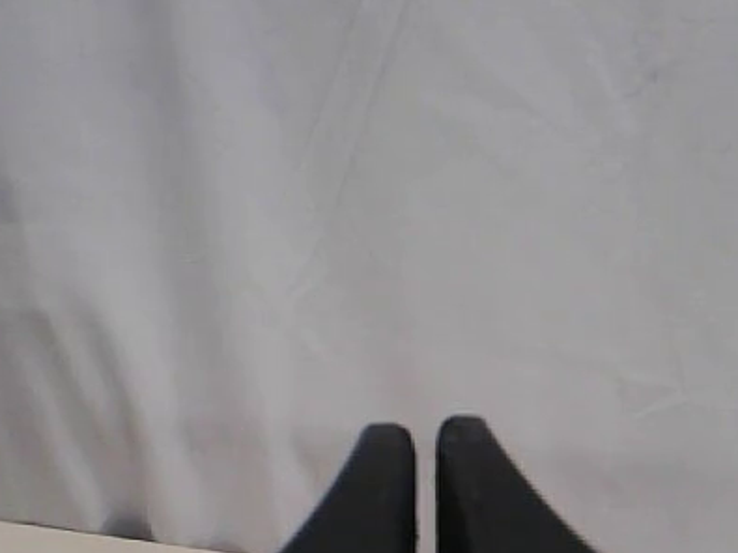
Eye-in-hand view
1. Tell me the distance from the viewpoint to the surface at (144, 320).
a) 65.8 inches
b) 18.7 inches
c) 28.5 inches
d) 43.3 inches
c)
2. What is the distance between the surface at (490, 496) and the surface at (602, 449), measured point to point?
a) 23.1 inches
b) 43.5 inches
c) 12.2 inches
a)
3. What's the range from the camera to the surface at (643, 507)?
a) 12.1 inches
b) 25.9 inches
b)
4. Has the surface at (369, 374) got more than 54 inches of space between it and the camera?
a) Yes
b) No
b)
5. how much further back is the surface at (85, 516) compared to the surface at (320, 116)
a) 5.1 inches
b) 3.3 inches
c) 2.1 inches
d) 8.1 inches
d)
